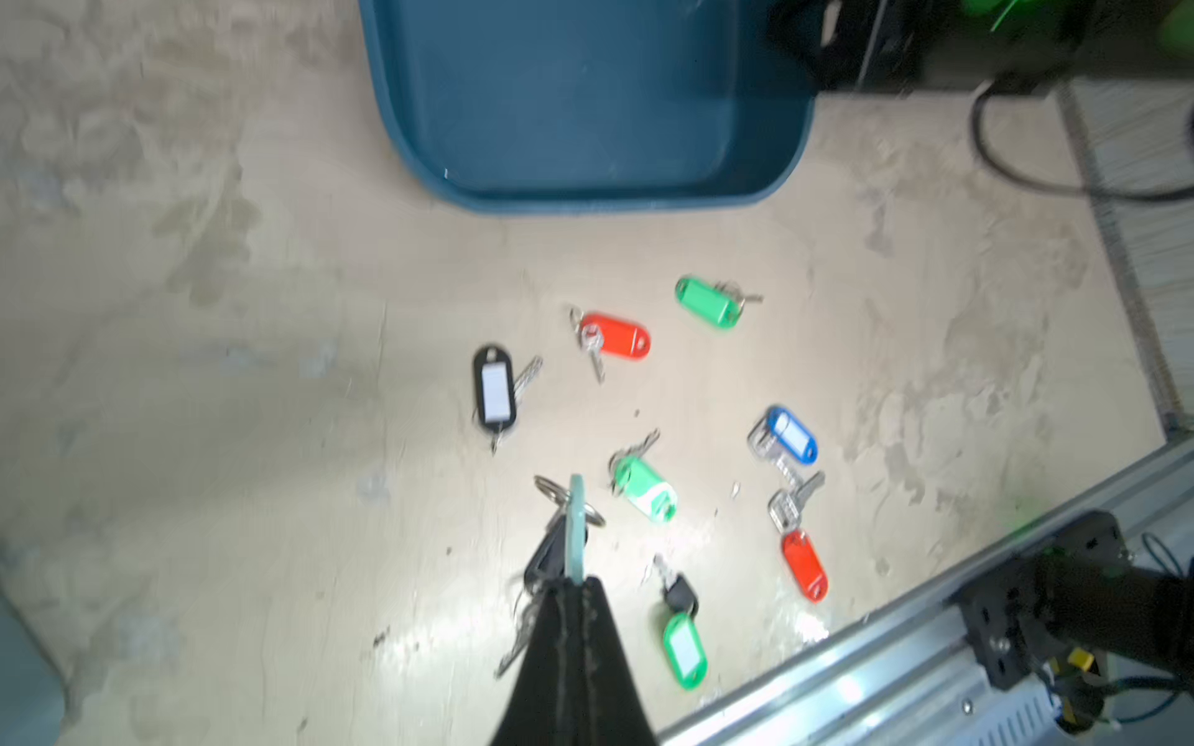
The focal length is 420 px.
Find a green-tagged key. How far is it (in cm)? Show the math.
Pixel: (715, 301)
Edges: (677, 284), (741, 312)
Size in the image = sqrt((741 - 677)**2 + (312 - 284)**2) = 70 px
Real size ~ 5.0 cm
Depth = focal length * real size / size in the image = 420 * 5.0 / 70 = 30.0 cm
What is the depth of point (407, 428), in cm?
23.2
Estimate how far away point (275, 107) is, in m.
0.234
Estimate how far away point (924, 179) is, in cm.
38.1
